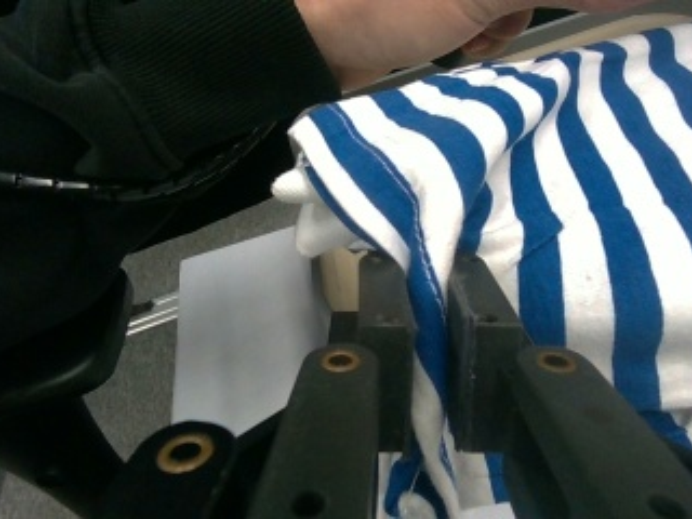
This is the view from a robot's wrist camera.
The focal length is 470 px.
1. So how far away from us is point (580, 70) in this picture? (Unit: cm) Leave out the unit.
17.6
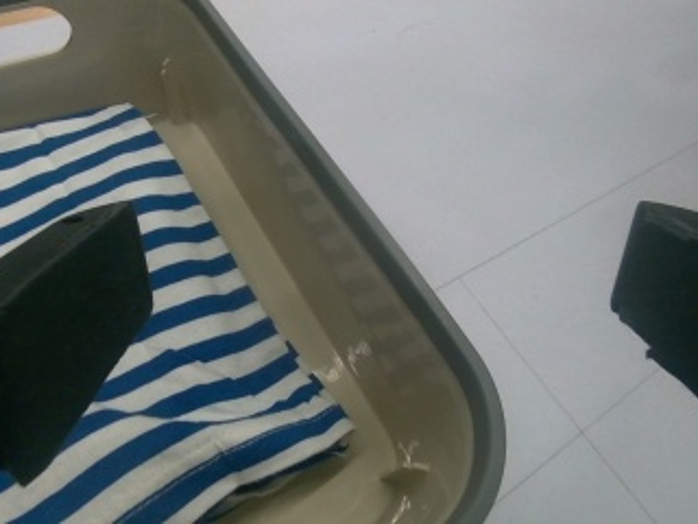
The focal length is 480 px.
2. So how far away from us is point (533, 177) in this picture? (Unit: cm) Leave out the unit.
29.5
